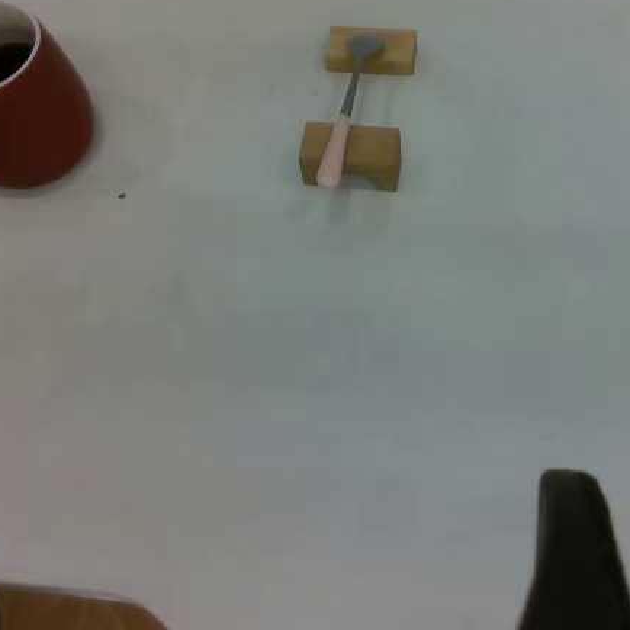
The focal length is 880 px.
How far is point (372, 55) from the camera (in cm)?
59.4
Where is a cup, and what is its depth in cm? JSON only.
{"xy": [16, 113], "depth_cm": 52.0}
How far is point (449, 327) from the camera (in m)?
0.520
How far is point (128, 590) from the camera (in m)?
0.447
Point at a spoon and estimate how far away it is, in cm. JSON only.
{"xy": [341, 124], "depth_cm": 55.5}
